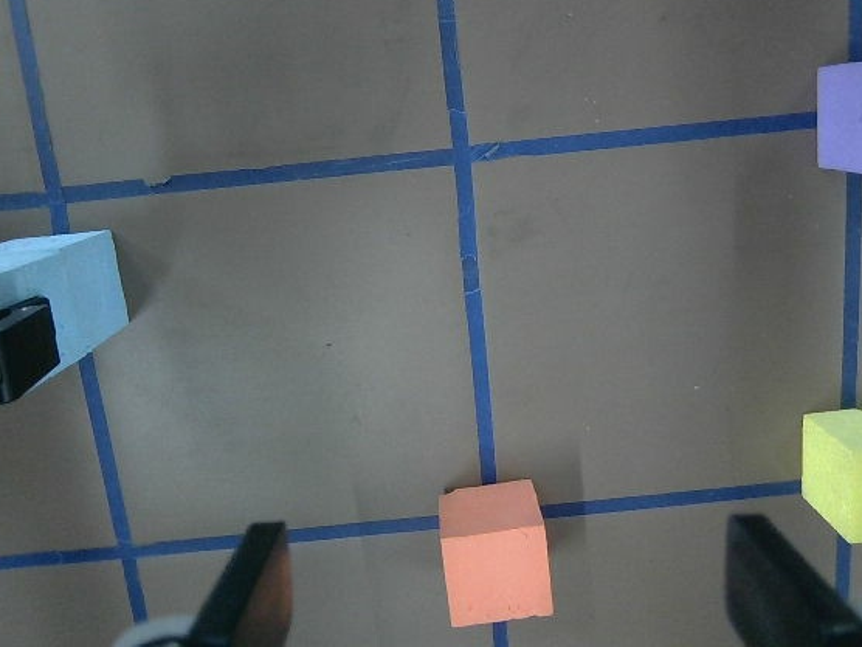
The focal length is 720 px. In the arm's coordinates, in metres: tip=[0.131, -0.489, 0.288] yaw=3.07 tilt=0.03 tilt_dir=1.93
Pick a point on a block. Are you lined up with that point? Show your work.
Block: at (493, 534)
Going straight down, the gripper lands at: (463, 301)
Gap right in the image ≈ 0.013 m
Gap up in the image ≈ -0.129 m
Image right, in the arm's axes = (cos(yaw), sin(yaw)) = (cos(3.07), sin(3.07)) = (-0.997, 0.072)
Image up, in the arm's axes = (-sin(yaw), cos(yaw)) = (-0.072, -0.997)
Move = gap right × image right + gap up × image up = 0.013 × (-0.997, 0.072) + (-0.129) × (-0.072, -0.997) = (-0.004, 0.130) m
Target = tip + move = (0.131, -0.489) + (-0.004, 0.130) = (0.127, -0.359) m
Distance to move = √((-0.004)² + 0.130²) = 0.130 m
Lined up (within 0.02 m)? 0.130 ≥ 0.02, so no
